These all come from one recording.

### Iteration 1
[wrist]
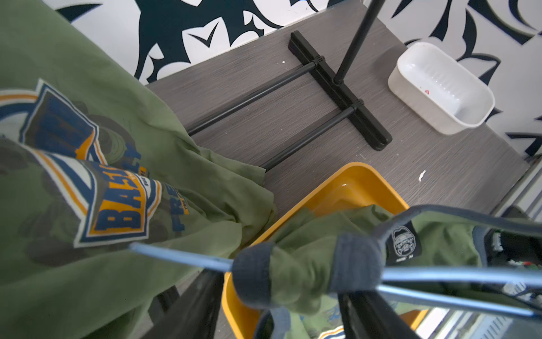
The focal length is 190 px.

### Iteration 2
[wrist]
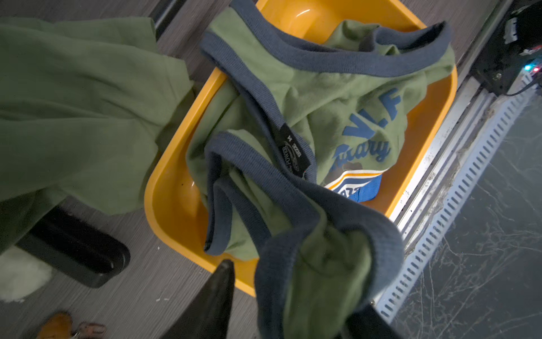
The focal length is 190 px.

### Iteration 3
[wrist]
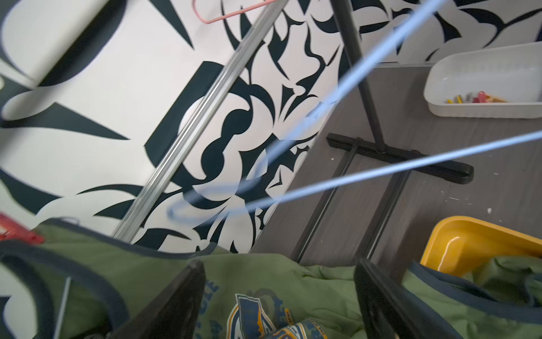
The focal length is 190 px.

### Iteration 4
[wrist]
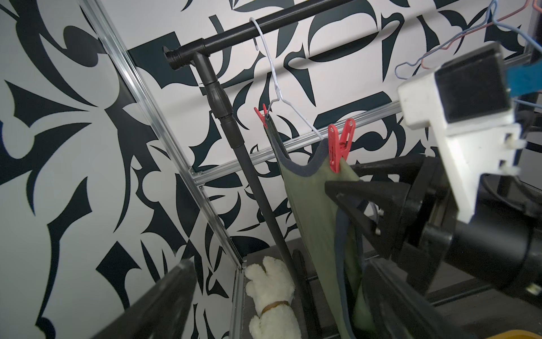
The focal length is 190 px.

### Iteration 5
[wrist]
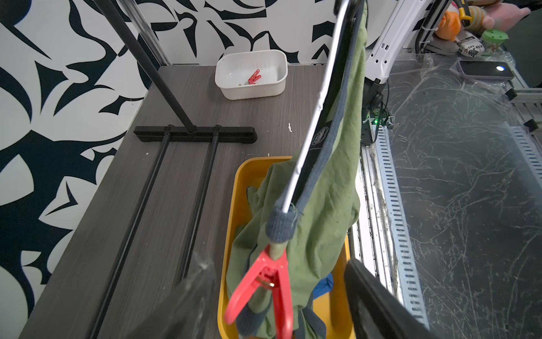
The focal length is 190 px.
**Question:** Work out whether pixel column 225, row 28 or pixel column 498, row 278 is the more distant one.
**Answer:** Pixel column 225, row 28.

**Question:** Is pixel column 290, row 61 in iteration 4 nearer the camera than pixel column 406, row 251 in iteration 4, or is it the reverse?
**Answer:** Pixel column 406, row 251 in iteration 4.

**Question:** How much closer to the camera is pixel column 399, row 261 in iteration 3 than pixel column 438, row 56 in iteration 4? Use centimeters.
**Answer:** 15.6 cm.

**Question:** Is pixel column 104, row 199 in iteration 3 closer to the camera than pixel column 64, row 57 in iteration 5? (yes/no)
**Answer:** Yes.

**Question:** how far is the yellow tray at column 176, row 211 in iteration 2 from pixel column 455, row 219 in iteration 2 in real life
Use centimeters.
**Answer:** Approximately 43.0 cm.

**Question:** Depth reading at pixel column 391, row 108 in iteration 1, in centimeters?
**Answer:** Approximately 52.5 cm.

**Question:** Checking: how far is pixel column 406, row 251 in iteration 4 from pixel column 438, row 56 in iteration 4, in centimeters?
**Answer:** Approximately 72.8 cm.

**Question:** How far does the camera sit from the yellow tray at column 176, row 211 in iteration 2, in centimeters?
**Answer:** Approximately 22.4 cm.

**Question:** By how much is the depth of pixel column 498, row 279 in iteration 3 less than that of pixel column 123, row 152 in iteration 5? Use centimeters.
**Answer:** 29.8 cm.

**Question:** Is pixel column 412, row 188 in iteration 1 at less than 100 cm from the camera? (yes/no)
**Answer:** Yes.

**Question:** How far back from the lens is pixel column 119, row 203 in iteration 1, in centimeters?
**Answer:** Approximately 15.3 cm.

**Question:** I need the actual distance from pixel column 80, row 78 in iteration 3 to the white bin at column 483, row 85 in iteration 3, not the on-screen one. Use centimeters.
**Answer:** Approximately 91.5 cm.

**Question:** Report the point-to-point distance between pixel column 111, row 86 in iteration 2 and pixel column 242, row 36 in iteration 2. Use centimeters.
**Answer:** Approximately 14.4 cm.

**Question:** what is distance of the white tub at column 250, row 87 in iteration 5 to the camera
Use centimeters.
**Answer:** Approximately 62.4 cm.

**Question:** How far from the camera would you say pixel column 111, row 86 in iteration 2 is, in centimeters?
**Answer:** Approximately 19.4 cm.

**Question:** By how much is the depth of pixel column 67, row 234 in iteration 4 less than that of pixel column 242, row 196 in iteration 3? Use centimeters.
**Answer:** 33.8 cm.

